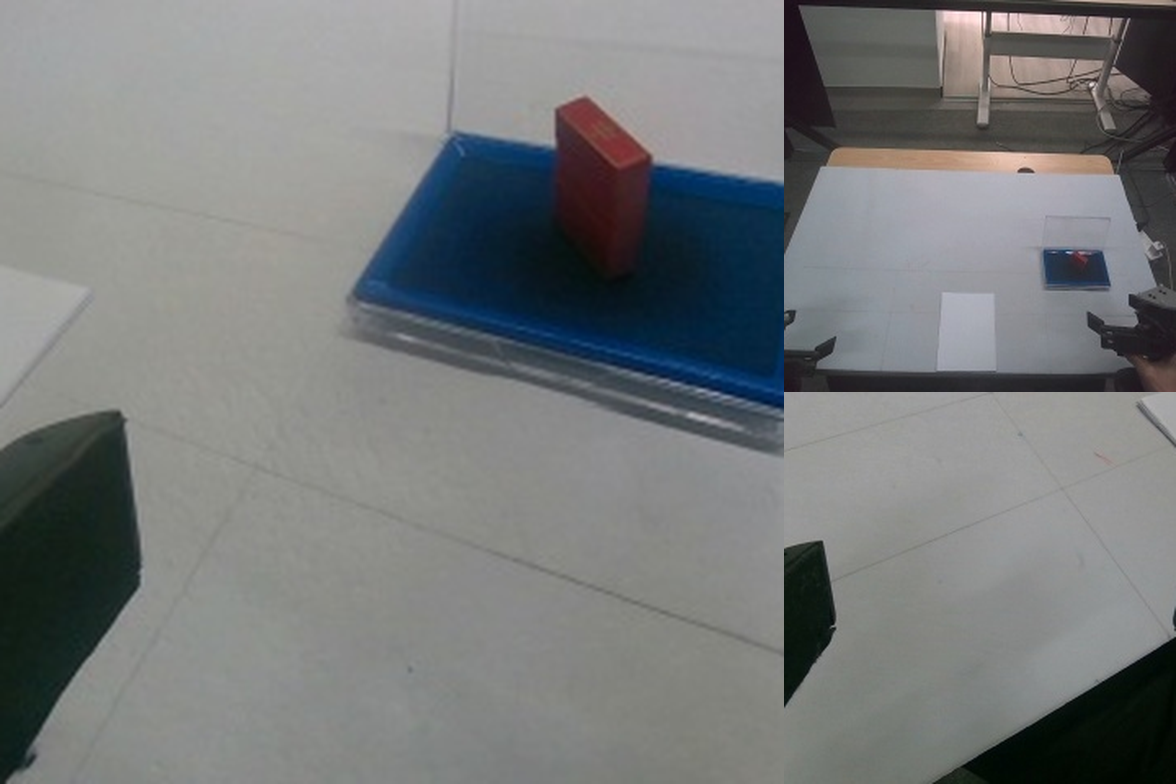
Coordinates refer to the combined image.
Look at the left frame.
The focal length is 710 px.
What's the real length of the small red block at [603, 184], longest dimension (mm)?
46 mm.
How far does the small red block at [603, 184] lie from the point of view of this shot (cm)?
19.1 cm.
